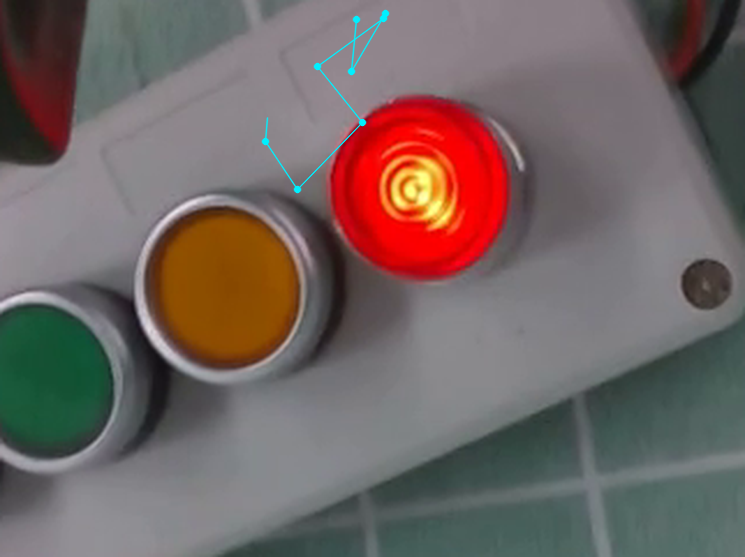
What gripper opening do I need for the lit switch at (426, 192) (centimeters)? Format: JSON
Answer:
{"estimate_cm": 2.5}
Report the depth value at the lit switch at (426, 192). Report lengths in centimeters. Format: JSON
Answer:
{"estimate_cm": 18.4}
